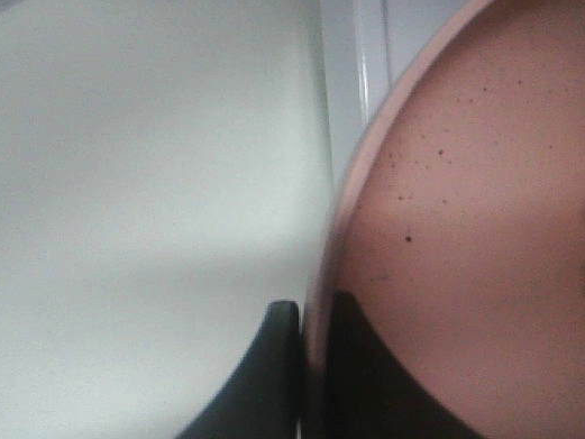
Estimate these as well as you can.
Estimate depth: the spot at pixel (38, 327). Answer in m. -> 0.167 m
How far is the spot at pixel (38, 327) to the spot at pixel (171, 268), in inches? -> 1.6 in
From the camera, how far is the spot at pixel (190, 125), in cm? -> 17.5 cm
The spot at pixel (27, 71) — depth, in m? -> 0.164 m
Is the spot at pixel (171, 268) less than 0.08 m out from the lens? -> no
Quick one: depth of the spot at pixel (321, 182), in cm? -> 18.4 cm
